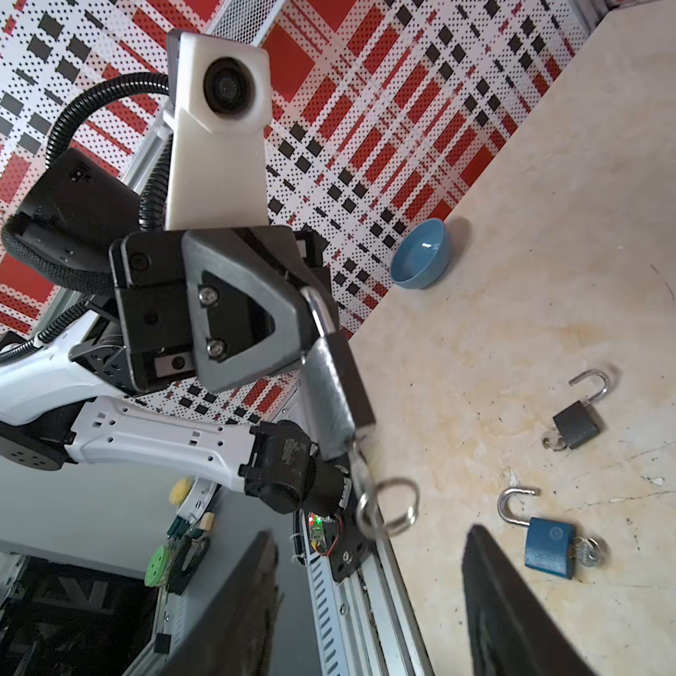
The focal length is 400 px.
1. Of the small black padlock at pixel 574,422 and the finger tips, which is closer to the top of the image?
the small black padlock at pixel 574,422
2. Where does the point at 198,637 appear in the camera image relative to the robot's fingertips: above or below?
below
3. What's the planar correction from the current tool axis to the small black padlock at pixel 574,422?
18.8 centimeters to the right, 14.3 centimeters down
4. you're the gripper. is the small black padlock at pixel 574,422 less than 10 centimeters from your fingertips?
no
